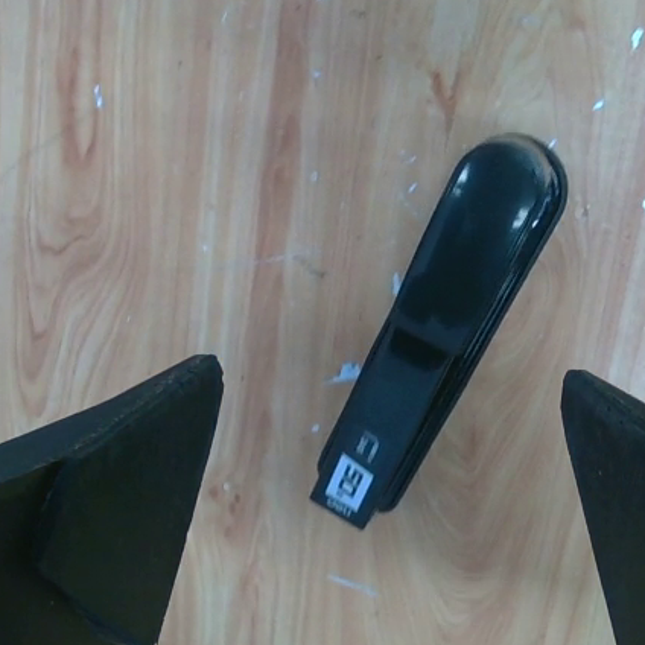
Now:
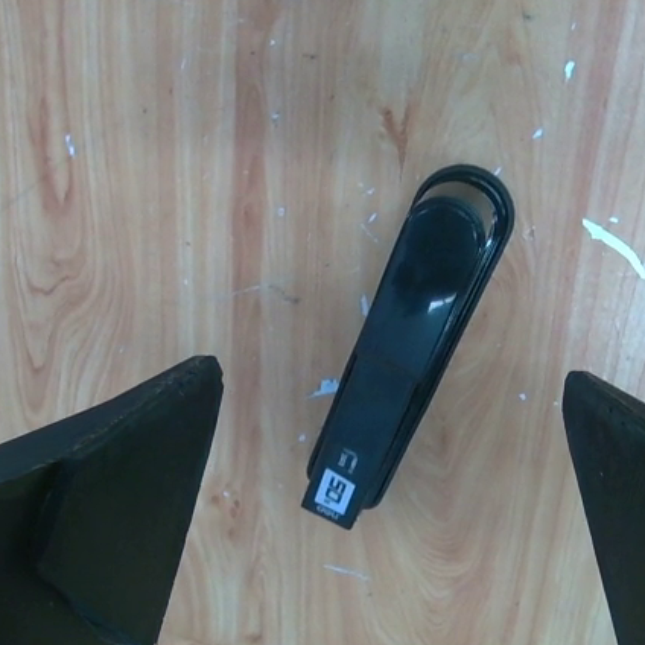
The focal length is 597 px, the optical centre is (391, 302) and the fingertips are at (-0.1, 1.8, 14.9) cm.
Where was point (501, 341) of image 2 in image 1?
[544, 331]
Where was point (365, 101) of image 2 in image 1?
[414, 62]
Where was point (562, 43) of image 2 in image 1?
[630, 9]
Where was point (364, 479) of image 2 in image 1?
[383, 471]
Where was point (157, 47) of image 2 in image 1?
out of view
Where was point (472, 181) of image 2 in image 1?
[524, 148]
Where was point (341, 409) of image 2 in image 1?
[364, 391]
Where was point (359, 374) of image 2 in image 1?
[387, 351]
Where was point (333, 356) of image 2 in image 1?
[357, 339]
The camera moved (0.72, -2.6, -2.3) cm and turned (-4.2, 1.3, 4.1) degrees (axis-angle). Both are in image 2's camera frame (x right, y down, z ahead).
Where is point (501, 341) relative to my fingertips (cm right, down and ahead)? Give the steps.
Match in image 1: (544, 331)
Lens distortion: small
Without the rotation = (544, 331) rotated by (4.2, -1.3, -4.1) degrees = (530, 277)
Parallax in y = 277 - 341 = -64 px
Pixels from centre = 277 - 302 = -25 px
Depth = (focal length × move down - pixels from centre × move ahead) / parallax = (597 × (-2.6) - (-25) × (-2.3)) / (-64) = (-1552.2 - 57.5) / (-64) = -1609.7 / (-64) = 25.2 cm
Right of the camera = (x - centre x) × depth / focal length = (501 - 391) × 25.2 / 597 = 4.6 cm
Down from the camera = (y - centre y) × depth / focal length = (341 - 302) × 25.2 / 597 = 1.6 cm
From the fingertips = (right, down, depth) - fingertips = (4.6, 1.6, 25.2) - (-0.1, 1.8, 14.9) = (4.7, -0.2, 10.3) cm
Between the fingers? no
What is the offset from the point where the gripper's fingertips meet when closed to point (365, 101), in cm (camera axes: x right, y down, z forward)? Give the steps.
Match in image 1: (414, 62)
Lens distortion: small
Without the rotation = (414, 62) rotated by (4.2, -1.3, -4.1) degrees = (382, 9)
Parallax in y = 9 - 101 = -92 px
Pixels from centre = 9 - 302 = -293 px
Depth = (focal length × move down - pixels from centre × move ahead) / parallax = (597 × (-2.6) - (-293) × (-2.3)) / (-92) = (-1552.2 - 673.9) / (-92) = -2226.1 / (-92) = 24.2 cm
Right of the camera = (x - centre x) × depth / focal length = (365 - 391) × 24.2 / 597 = -1.1 cm
Down from the camera = (y - centre y) × depth / focal length = (101 - 302) × 24.2 / 597 = -8.1 cm
From the fingertips = (right, down, depth) - fingertips = (-1.1, -8.1, 24.2) - (-0.1, 1.8, 14.9) = (-1.0, -9.9, 9.3) cm
Between the fingers? no
